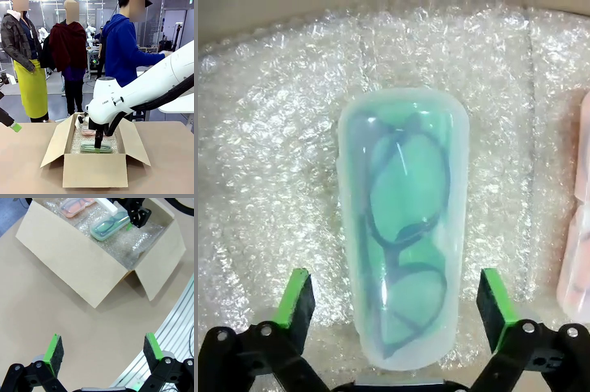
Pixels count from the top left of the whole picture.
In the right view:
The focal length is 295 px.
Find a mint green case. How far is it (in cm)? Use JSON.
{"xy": [399, 219], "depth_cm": 14.0}
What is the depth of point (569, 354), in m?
0.082
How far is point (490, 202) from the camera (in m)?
0.167
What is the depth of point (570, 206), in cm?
17.1
